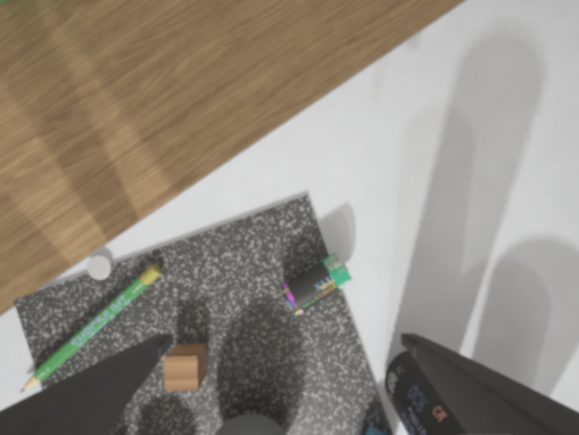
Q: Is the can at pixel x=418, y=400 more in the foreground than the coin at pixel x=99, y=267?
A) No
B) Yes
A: B
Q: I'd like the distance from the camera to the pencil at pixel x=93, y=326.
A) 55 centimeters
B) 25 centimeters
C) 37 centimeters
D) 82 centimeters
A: B
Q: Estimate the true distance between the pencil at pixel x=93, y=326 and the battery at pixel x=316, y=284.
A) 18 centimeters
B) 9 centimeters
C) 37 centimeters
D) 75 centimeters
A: A
